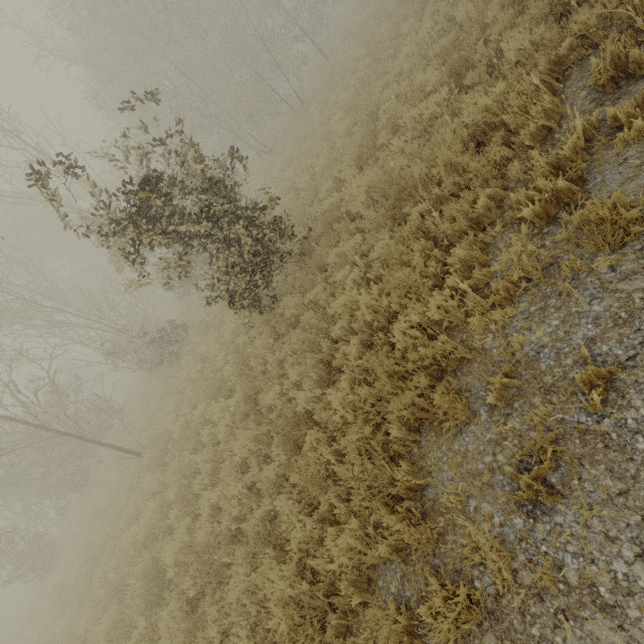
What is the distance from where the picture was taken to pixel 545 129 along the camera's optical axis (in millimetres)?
4305

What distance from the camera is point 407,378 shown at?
3.98 m

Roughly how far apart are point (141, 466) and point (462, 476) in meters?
11.0

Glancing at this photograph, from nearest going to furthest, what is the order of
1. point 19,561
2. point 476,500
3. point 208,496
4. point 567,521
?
point 567,521
point 476,500
point 208,496
point 19,561

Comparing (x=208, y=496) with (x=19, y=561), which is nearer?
(x=208, y=496)

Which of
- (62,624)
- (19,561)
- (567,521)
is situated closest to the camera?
(567,521)

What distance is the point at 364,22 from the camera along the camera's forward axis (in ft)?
51.8

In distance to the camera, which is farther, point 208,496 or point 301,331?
point 208,496

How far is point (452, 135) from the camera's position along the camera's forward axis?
17.6ft

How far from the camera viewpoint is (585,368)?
269 cm

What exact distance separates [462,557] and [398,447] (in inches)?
46.6

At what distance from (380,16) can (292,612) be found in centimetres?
1921

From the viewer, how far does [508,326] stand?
3393mm

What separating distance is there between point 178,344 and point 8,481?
30.8 ft

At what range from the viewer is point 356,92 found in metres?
11.3

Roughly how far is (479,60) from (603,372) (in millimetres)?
6717

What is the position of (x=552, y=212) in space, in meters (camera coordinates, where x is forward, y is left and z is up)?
(3.56, -2.55, 1.21)

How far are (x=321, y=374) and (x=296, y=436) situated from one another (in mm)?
1096

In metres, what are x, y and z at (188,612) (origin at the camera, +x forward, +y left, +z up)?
(5.70, 2.36, -5.14)

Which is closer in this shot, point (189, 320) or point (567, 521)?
point (567, 521)

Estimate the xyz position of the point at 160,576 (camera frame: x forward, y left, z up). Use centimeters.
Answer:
(651, 326, -514)

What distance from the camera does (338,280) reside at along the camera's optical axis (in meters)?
6.42

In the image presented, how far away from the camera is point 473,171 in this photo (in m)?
4.62
